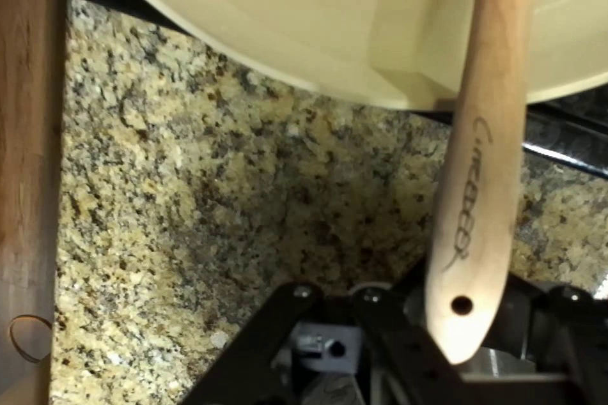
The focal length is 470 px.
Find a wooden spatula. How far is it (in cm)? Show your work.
Location: (479, 187)
Edge pixels: (442, 174), (519, 185)
Size in pixels = √((519 − 442)² + (185 − 174)²) = 78 px
Actual size ≈ 2.1 cm
Distance = focal length × actual size / size in pixels = 470 × 2.1 / 78 = 12.7 cm
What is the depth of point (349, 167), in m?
0.288
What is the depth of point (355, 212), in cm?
30.0
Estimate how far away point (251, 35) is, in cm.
16.0
